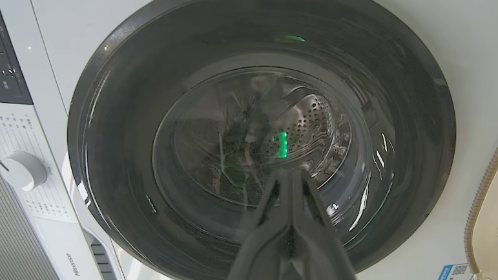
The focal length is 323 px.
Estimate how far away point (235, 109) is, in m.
0.43
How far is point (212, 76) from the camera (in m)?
0.38
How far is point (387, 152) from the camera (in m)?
0.40
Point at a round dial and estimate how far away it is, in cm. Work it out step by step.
Position in the image: (23, 171)
Endpoints: (11, 154), (34, 188)
Span in pixels = sqrt((34 - 11)**2 + (188 - 154)**2) = 41 px
Actual span ~ 4.9 cm
Distance from the camera = focal length * actual span / span in pixels = 323 * 4.9 / 41 = 38.6 cm
